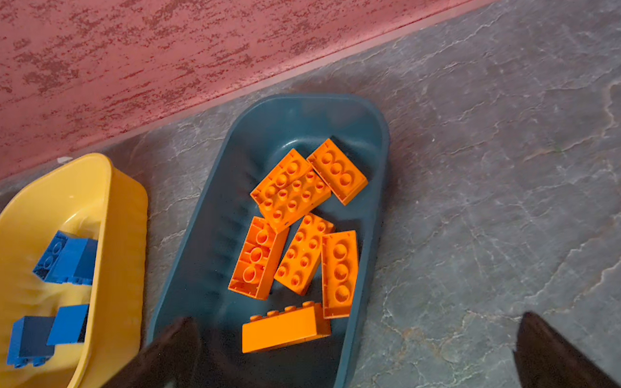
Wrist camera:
[request] checking depth order, point (577,331) or point (560,22) nearer the camera?
[reply] point (577,331)
[request] checking depth order, point (14,299) or the dark teal tub at (216,221) nearer the camera?
[reply] the dark teal tub at (216,221)
[request] checking depth order, point (564,311) or point (249,244) nearer the camera?
[reply] point (564,311)
[request] What distance separates point (587,126) from the camera (mm)?
[reply] 247 millimetres
[request] Checking: how far is the dark teal tub at (216,221) from point (587,126) (mm)?
[reply] 342 millimetres
[request] I want to know how far point (611,99) is from point (14,299). (Unit: mm)
[reply] 634 millimetres
[request] Give me the depth of point (611,99). (Unit: mm)
[reply] 245 millimetres
